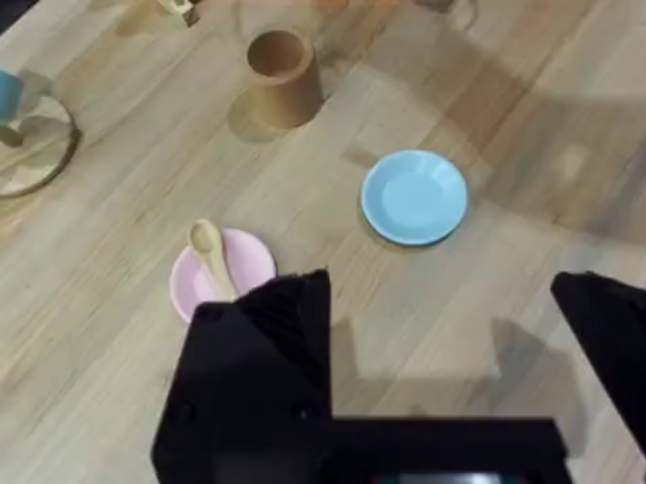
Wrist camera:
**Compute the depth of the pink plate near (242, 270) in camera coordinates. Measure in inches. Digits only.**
14.6

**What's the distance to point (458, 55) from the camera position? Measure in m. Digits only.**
0.425

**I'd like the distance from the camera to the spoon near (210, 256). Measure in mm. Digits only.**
366

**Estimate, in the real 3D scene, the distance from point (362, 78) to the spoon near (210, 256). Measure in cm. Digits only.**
20.2

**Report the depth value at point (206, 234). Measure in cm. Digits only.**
37.2

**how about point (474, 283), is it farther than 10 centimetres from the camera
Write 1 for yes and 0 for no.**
1

